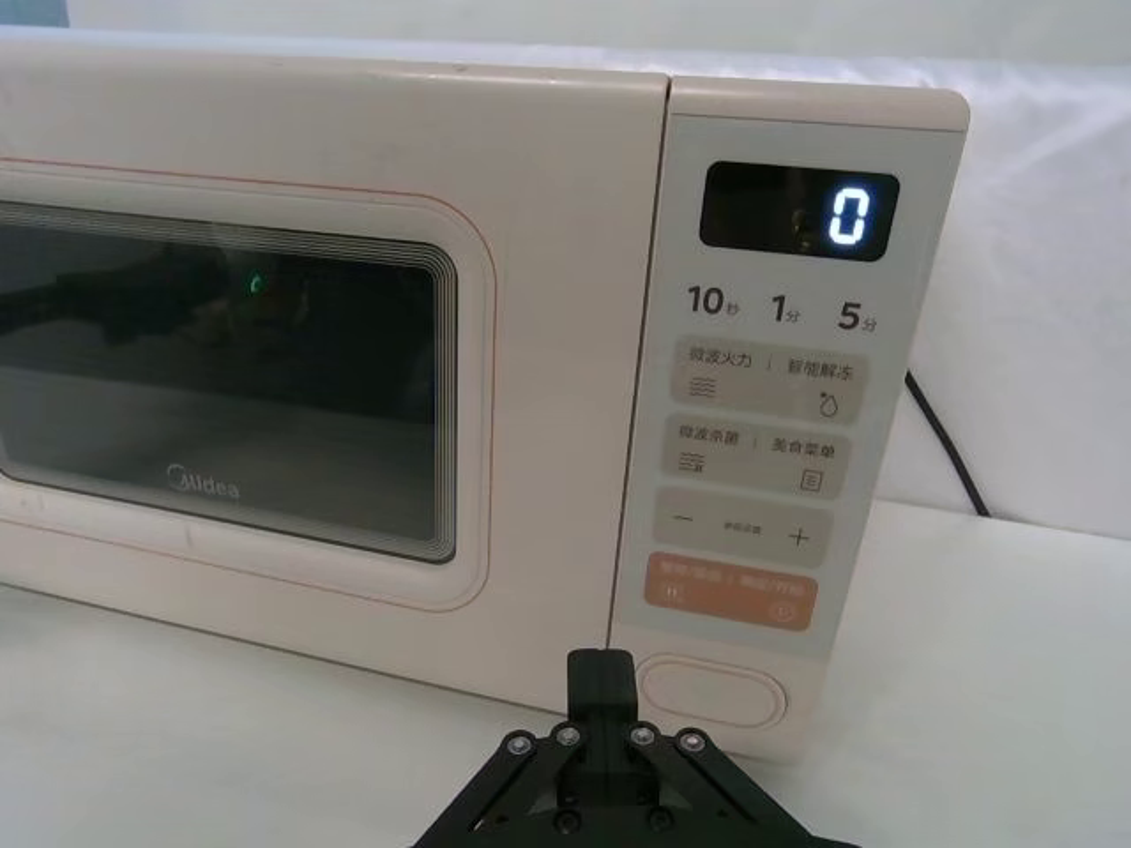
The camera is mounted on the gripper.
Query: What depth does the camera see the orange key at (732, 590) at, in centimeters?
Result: about 24.8cm
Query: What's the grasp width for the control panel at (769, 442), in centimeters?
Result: about 7.9cm
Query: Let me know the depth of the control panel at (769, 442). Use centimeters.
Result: about 22.5cm
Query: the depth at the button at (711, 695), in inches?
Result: about 10.5in
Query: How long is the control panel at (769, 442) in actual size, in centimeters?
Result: about 19.7cm
